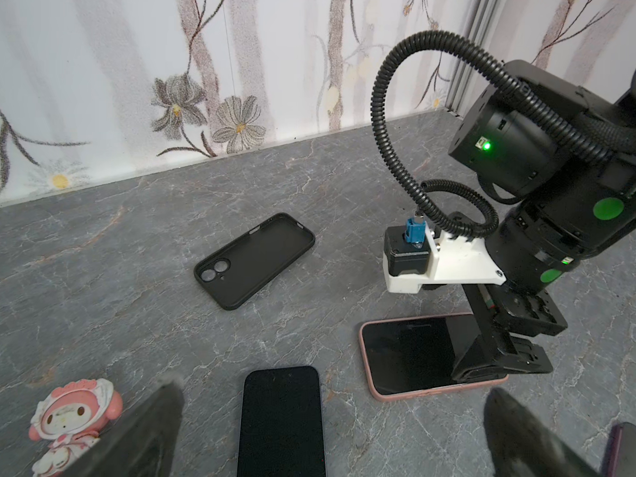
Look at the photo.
- Length of the empty black phone case? Report lengths in millimetres. Reply in plain English.
- It measures roughly 150 mm.
- Figure out whether the empty black phone case or the bare black phone is nearer the camera. Reply in plain English.
- Looks like the bare black phone.
